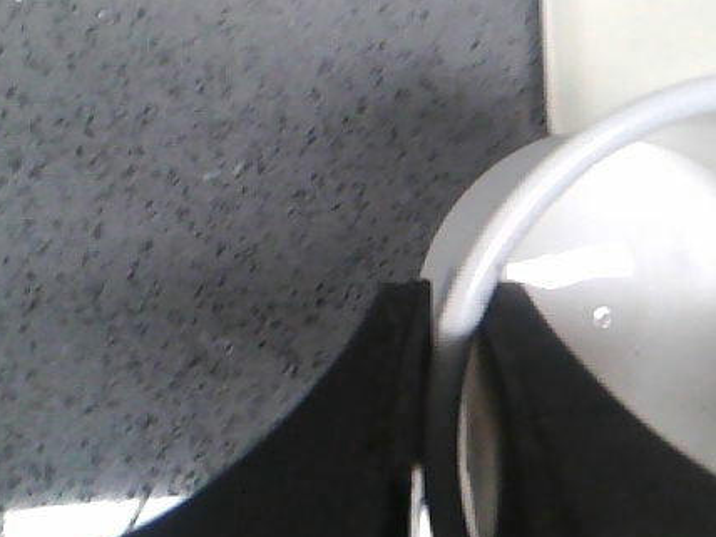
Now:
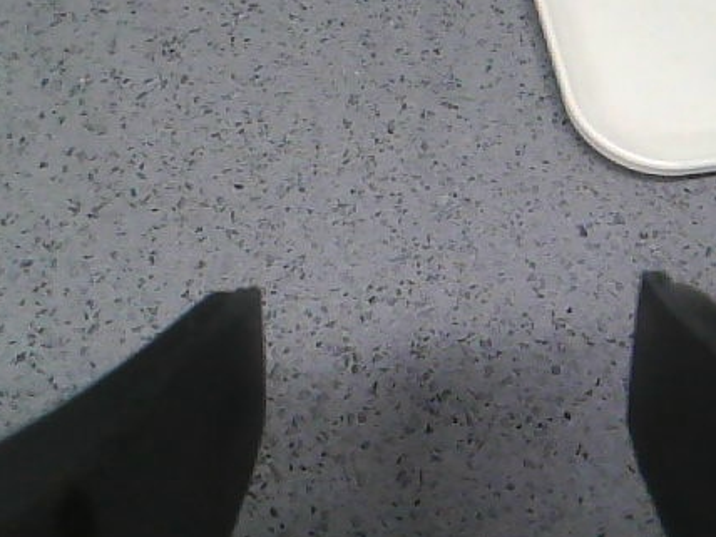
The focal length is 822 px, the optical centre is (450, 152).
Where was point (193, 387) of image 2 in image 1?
on the gripper
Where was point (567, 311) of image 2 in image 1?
hidden
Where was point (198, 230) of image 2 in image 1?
[147, 206]
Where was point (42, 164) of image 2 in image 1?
out of view
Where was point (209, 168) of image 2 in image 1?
[163, 135]
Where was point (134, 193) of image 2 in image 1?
[80, 155]
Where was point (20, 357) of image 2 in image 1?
out of view
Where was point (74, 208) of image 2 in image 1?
[13, 166]
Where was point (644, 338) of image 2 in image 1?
on the gripper
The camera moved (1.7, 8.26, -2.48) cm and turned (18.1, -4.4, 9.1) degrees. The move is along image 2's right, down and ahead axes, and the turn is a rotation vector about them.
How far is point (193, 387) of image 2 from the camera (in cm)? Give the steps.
Match in image 1: it moves with the camera, so can't triangulate
Depth by eye ≈ 8.8 cm
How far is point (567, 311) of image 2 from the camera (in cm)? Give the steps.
Match in image 1: hidden, so can't triangulate
Depth by eye ≈ 25.9 cm
